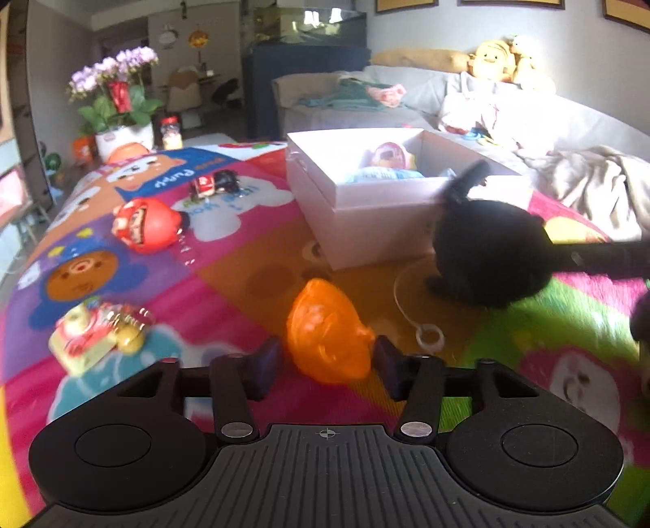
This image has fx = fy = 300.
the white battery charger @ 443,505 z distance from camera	Not in the image
the orange toy @ 325,337 distance from viewpoint	13 cm
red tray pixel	Red tray not found
